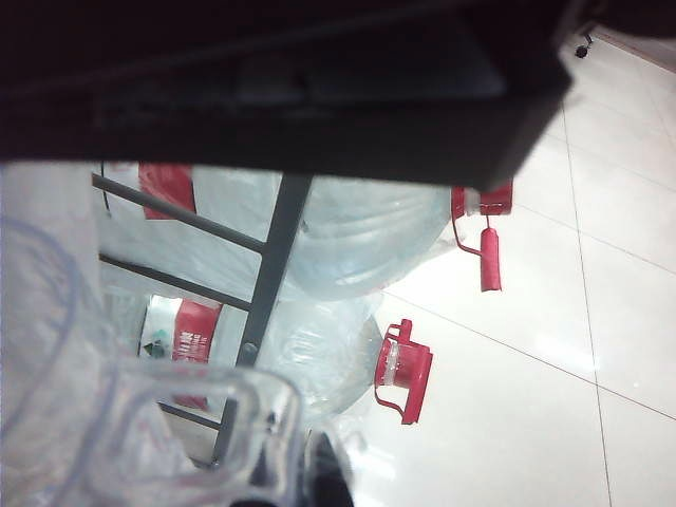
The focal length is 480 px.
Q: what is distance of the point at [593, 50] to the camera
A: ~112.8 inches
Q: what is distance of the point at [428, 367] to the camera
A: ~25.0 inches
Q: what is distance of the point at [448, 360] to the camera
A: ~41.5 inches
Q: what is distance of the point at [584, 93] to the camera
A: ~92.6 inches
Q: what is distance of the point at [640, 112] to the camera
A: ~94.3 inches
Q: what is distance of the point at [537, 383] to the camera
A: ~42.4 inches
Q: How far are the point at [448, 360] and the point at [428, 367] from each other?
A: ~17.5 inches
